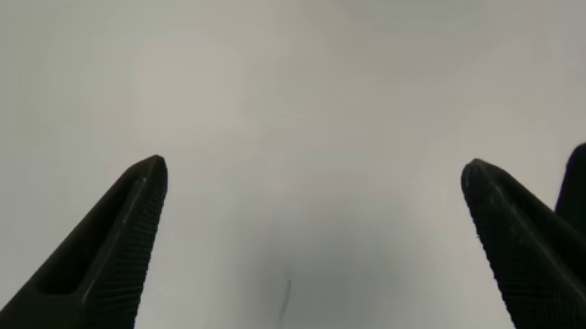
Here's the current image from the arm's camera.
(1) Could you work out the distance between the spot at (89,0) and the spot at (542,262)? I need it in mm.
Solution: 309 millimetres.
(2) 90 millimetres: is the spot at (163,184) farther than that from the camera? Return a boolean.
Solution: True
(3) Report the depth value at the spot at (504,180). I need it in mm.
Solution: 104 millimetres.
